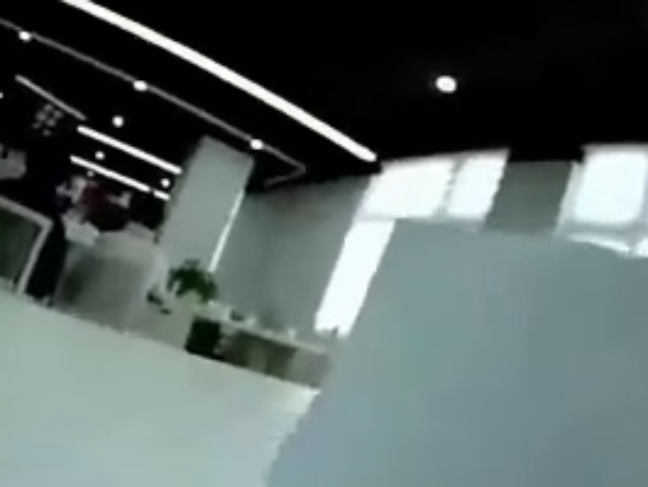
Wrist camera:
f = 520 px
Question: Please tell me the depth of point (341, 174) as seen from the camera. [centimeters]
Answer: 577.8 centimeters

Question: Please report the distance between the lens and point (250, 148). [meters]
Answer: 6.039 meters

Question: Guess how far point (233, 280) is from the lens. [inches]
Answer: 267.9 inches

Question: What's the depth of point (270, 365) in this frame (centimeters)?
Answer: 369.8 centimeters

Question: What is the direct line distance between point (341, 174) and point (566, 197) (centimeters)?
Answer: 299.6 centimeters

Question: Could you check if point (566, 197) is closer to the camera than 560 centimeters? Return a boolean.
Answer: true

